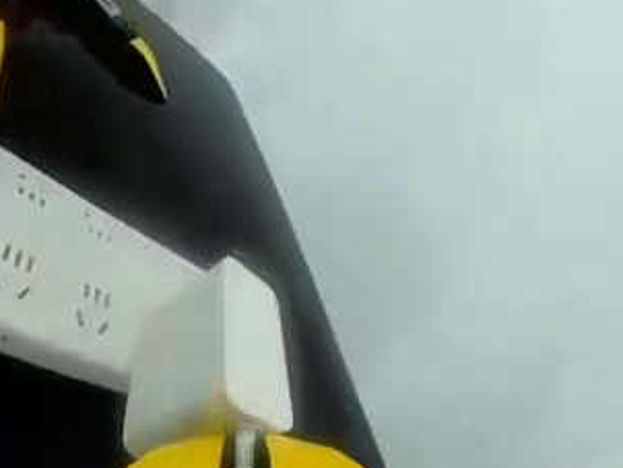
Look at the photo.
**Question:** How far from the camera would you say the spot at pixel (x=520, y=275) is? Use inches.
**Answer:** It's about 19.1 inches away.

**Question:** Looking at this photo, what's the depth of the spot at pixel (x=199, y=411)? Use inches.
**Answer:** Depth: 4.5 inches.

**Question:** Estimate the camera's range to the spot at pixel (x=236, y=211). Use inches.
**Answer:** The camera is 18.8 inches from the spot at pixel (x=236, y=211).

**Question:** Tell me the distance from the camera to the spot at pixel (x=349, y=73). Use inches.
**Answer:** Looks like 26.9 inches.

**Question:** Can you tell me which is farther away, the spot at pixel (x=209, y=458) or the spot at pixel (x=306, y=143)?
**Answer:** The spot at pixel (x=306, y=143) is farther.

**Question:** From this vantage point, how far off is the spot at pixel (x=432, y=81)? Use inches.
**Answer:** It's roughly 24.1 inches from the lens.

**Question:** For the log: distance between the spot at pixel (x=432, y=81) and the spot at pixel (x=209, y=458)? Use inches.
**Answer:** Close to 24.8 inches.

